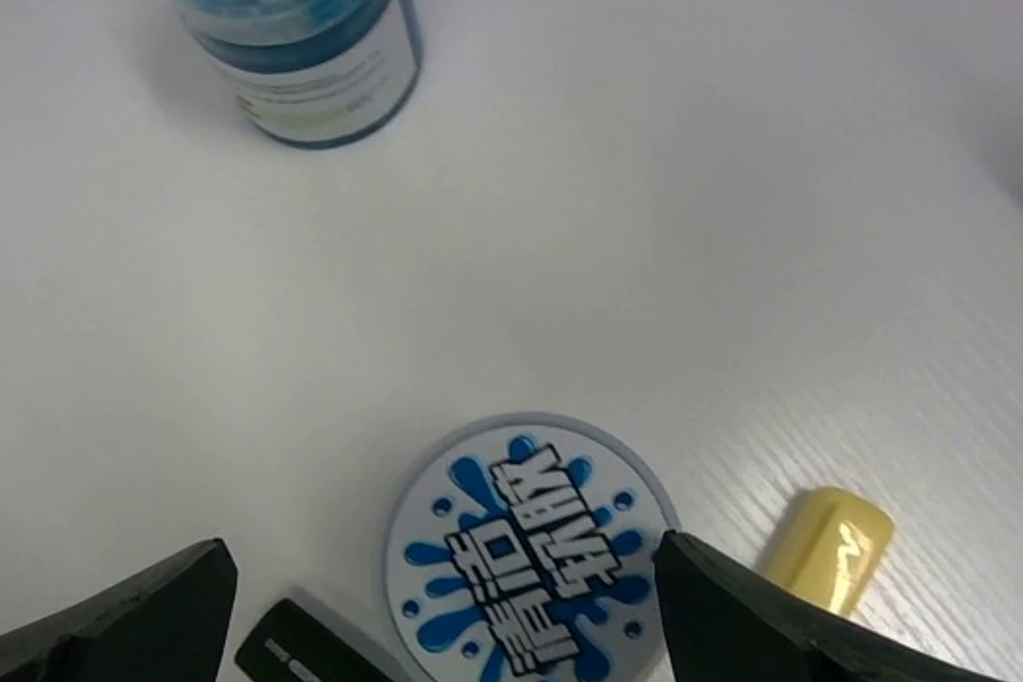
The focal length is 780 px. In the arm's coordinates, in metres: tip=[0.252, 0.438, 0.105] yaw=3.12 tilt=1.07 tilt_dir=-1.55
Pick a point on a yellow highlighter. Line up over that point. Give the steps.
Yellow highlighter: pixel (826, 557)
Where the gripper would land: (448, 557)
Error right in the picture ≈ 0.093 m
Error up in the picture ≈ 0.002 m
Picture right, in the arm's axes = (cos(yaw), sin(yaw)) = (cos(3.12), sin(3.12)) = (-1.000, 0.022)
Picture up, in the arm's axes = (-sin(yaw), cos(yaw)) = (-0.022, -1.000)
Move = error right × picture right + error up × picture up = 0.093 × (-1.000, 0.022) + 0.002 × (-0.022, -1.000) = (-0.093, 0.000) m
New position = tip + move = (0.252, 0.438) + (-0.093, 0.000) = (0.159, 0.438) m
Distance to move = √((-0.093)² + 0.000²) = 0.093 m
Lined up before the move (within 0.02 m)? 0.093 ≥ 0.02, so no
